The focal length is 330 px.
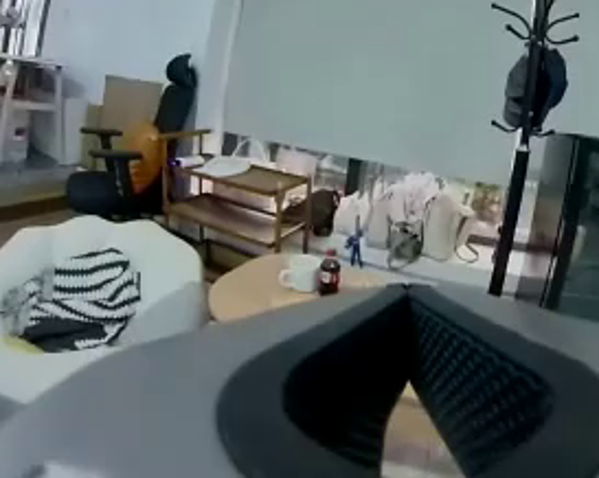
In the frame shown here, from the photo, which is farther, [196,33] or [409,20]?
[196,33]

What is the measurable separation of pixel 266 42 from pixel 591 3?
1840 mm

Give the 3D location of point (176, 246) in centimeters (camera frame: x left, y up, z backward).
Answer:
(49.6, -4.4, -143.1)

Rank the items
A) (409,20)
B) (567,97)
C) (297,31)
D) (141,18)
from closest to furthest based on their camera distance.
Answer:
(567,97) → (409,20) → (297,31) → (141,18)

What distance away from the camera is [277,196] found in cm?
131.1

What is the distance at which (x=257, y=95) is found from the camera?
191.8cm

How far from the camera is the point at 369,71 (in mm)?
1540

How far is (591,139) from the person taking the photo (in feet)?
2.329

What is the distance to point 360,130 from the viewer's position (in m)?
1.673

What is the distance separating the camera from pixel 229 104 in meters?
2.039

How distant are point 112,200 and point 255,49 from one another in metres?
1.148

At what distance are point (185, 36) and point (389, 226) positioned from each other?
164.5cm

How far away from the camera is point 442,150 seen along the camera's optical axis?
149.7 cm

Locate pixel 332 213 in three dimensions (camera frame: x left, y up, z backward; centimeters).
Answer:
(-16.3, 12.5, -173.0)

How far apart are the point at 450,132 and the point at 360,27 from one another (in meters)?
0.753

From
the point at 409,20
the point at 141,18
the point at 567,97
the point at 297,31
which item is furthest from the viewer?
the point at 141,18

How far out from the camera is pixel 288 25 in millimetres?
1681

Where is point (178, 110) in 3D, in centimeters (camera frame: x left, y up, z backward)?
(68.5, 64.9, -176.7)

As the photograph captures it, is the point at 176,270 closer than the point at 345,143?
Yes

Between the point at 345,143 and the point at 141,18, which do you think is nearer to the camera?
the point at 345,143

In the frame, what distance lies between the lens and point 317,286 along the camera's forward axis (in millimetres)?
1076

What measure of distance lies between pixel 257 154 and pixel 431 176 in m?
1.206

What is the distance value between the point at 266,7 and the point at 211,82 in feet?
1.838
